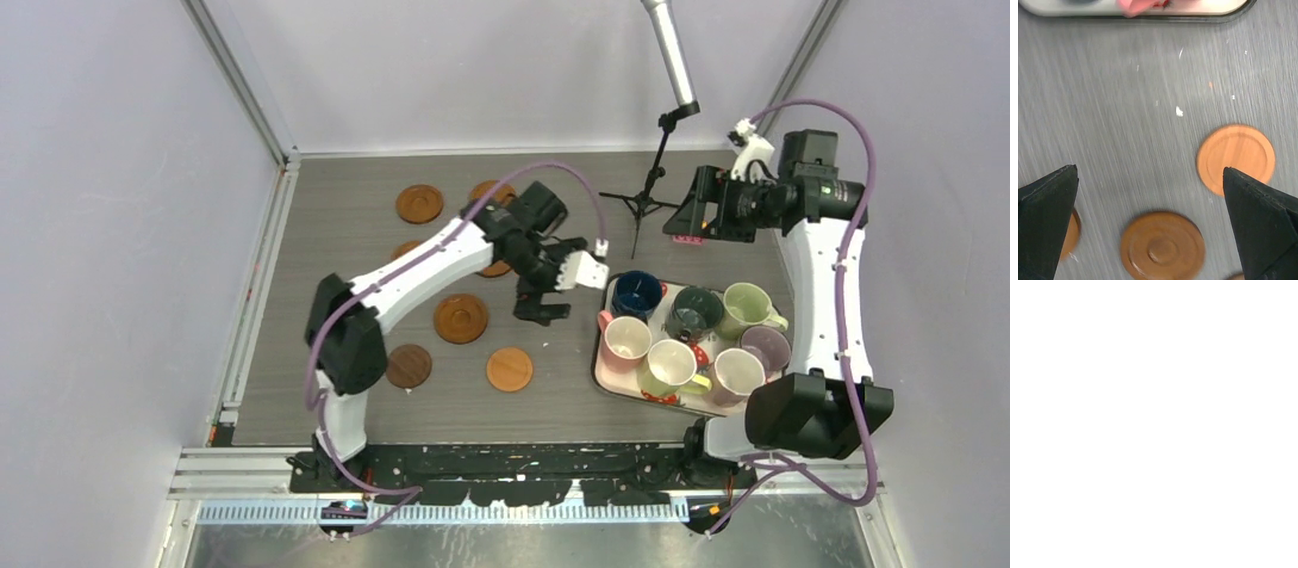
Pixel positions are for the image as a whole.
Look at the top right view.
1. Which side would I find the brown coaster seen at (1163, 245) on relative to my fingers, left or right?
Right.
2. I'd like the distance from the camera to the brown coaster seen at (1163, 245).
32.0 cm.
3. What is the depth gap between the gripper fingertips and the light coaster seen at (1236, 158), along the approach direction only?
9.1 cm.
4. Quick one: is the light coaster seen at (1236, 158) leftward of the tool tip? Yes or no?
No.
